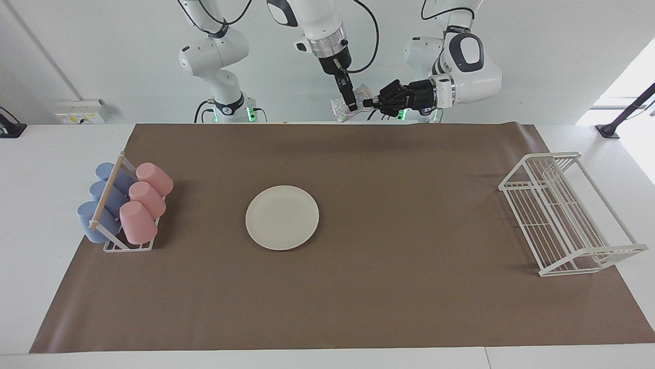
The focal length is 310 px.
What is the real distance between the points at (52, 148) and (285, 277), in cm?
99.4
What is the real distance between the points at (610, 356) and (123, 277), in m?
1.300
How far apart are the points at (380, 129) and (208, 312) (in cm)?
86.8
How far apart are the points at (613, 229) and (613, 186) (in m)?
0.203
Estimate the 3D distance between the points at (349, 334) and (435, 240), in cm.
38.3
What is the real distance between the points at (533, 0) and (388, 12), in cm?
69.2
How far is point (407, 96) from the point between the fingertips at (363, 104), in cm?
11.6
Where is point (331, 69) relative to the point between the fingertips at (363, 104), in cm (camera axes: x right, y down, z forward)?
-8.6, -5.6, -10.2
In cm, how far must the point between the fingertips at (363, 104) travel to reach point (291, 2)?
31.1
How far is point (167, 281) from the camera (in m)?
0.877
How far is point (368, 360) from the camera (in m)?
0.770
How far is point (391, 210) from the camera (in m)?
1.022
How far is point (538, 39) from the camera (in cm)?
166.5
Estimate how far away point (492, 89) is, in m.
0.797
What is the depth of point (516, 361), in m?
0.777
